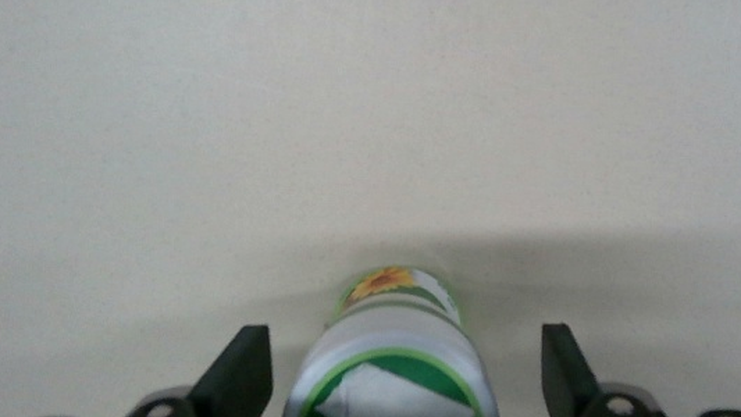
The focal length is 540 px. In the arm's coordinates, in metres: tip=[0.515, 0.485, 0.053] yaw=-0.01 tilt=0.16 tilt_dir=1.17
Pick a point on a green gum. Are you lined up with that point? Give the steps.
Green gum: pixel (391, 387)
Going straight down, the gripper lands at: (407, 334)
Error right in the image: about -0.004 m
Error up in the image: about -0.005 m
Image right, in the arm's axes = (cos(yaw), sin(yaw)) = (cos(-0.01), sin(-0.01)) = (1.000, -0.010)
Image up, in the arm's axes = (-sin(yaw), cos(yaw)) = (0.010, 1.000)
Move = error right * image right + error up * image up = -0.004 * (1.000, -0.010) + (-0.005) * (0.010, 1.000) = (-0.004, -0.005) m
Goal = tip + move = (0.515, 0.485) + (-0.004, -0.005) = (0.511, 0.480) m
Distance to move = sqrt((-0.004)^2 + (-0.005)^2) = 0.006 m
Lined up (within 0.02 m)? 0.006 < 0.02, so yes
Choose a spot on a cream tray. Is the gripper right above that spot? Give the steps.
Cream tray: pixel (408, 95)
Going straight down, the gripper lands at: (407, 334)
Error right in the image: about 0.001 m
Error up in the image: about 0.078 m
Image right, in the arm's axes = (cos(yaw), sin(yaw)) = (cos(-0.01), sin(-0.01)) = (1.000, -0.010)
Image up, in the arm's axes = (-sin(yaw), cos(yaw)) = (0.010, 1.000)
Move = error right * image right + error up * image up = 0.001 * (1.000, -0.010) + 0.078 * (0.010, 1.000) = (0.002, 0.078) m
Goal = tip + move = (0.515, 0.485) + (0.002, 0.078) = (0.517, 0.563) m
Distance to move = sqrt(0.002^2 + 0.078^2) = 0.078 m
Lined up (within 0.02 m)? 0.078 >= 0.02, so no
